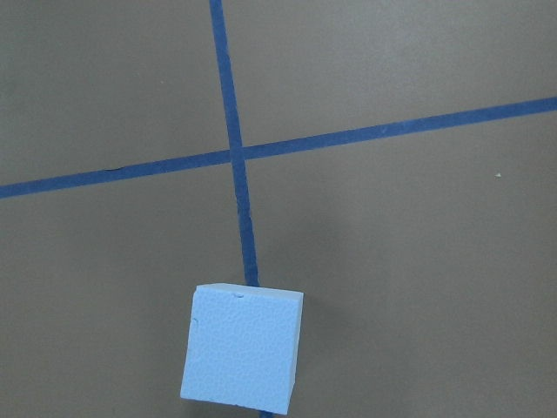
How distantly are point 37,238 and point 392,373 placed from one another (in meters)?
0.28

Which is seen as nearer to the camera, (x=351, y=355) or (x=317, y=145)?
(x=351, y=355)

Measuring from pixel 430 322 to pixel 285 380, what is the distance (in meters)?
0.12

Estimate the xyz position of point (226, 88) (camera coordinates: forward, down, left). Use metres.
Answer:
(0.306, -0.091, 0.040)

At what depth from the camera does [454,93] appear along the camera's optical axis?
289 mm

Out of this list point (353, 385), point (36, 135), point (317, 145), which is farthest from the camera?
point (36, 135)

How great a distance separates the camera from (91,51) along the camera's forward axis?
32.2 centimetres

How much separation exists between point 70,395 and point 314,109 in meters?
0.27

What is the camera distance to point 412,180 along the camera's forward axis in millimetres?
283

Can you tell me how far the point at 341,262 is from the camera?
11.01 inches

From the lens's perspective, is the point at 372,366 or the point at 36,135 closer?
the point at 372,366

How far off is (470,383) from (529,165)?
0.15 metres

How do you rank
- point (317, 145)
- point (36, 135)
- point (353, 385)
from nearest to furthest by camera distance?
1. point (353, 385)
2. point (317, 145)
3. point (36, 135)

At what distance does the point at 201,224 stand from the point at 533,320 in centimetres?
23.4

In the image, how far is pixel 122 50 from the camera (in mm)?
320

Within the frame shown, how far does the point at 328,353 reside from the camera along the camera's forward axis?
0.27 metres

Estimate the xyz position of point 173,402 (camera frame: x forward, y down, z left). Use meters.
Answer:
(0.277, 0.135, 0.072)

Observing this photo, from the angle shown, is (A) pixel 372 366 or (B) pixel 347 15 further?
(B) pixel 347 15

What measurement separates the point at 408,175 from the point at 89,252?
0.24 meters

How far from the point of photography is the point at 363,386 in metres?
0.27

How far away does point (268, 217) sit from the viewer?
289 mm

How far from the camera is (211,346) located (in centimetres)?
21.7

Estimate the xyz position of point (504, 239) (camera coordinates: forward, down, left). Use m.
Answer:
(0.272, 0.022, -0.153)
